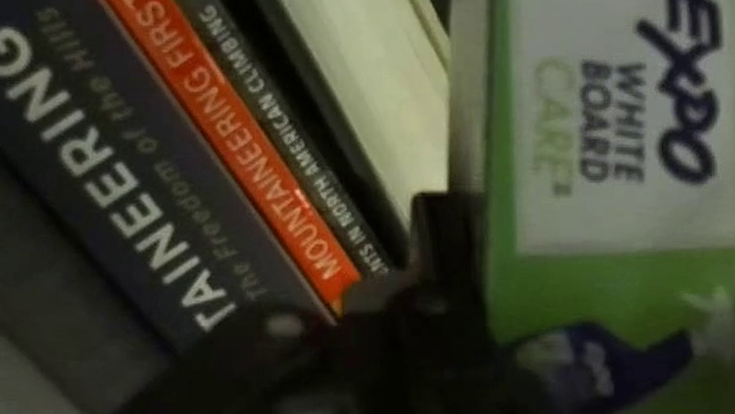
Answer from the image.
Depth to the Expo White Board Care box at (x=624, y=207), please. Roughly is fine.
about 13 cm
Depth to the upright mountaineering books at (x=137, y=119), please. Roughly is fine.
about 21 cm
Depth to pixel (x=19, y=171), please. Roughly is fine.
about 20 cm
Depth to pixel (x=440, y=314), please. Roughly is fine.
about 12 cm
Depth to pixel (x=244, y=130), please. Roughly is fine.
about 22 cm
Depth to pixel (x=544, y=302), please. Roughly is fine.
about 13 cm
